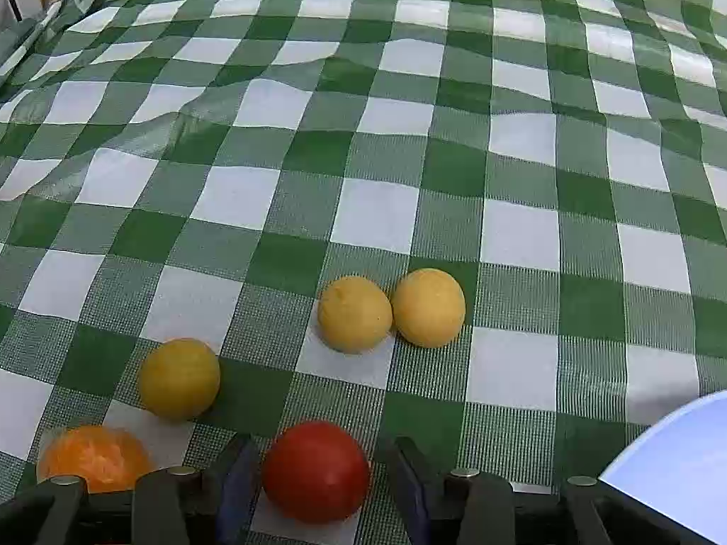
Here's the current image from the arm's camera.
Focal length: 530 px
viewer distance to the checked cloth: 24.9 centimetres
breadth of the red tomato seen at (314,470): 2.9 centimetres
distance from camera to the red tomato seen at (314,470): 13.5 centimetres
